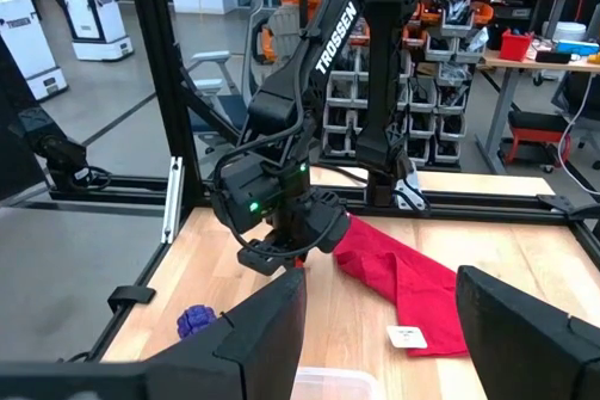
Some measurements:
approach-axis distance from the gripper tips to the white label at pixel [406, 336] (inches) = 12.7
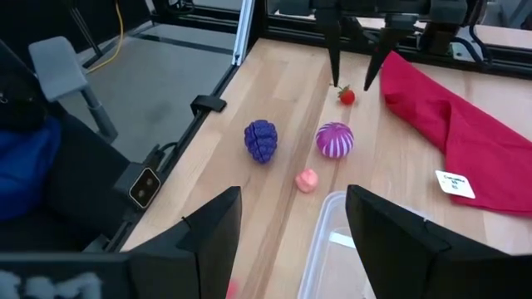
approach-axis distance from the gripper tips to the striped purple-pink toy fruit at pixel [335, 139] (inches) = 10.1
